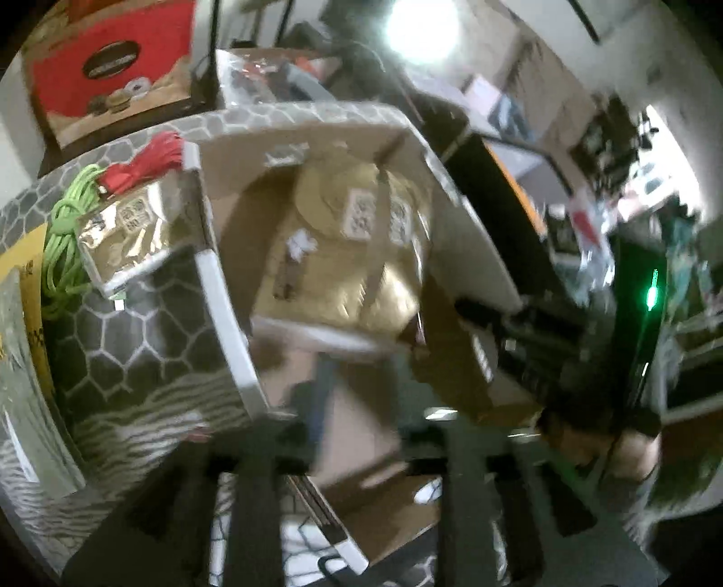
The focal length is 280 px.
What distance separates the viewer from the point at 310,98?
18.58 inches

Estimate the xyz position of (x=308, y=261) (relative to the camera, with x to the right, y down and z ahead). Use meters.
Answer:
(-0.024, -0.015, 0.132)

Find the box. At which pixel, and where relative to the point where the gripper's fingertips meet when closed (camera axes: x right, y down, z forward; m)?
(248,158), offset (-0.074, -0.124, 0.032)

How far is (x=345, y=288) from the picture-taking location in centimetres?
13.0

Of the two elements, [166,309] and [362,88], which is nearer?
[166,309]

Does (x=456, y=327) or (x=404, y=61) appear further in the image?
(x=404, y=61)

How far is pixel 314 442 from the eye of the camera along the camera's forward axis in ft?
0.24

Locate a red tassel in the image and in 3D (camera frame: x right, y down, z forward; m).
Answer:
[145,163], at (-0.153, -0.092, 0.140)

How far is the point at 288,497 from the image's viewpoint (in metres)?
0.14

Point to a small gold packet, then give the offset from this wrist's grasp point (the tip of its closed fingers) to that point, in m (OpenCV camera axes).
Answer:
(126, 234), offset (-0.135, -0.068, -0.013)

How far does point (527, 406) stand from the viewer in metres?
0.18

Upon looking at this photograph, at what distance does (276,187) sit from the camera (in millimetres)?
203

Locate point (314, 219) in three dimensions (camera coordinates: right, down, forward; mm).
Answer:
(-23, -37, 140)

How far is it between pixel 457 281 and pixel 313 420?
17.1cm

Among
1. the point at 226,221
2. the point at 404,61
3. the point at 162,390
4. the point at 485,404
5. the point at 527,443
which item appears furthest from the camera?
the point at 404,61

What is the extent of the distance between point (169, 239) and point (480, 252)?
0.21 meters

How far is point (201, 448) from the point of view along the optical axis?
6.3cm

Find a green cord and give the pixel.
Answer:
(68, 234)

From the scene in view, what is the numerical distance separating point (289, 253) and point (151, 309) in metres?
0.10

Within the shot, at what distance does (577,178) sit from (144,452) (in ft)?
7.08

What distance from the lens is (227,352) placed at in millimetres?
106
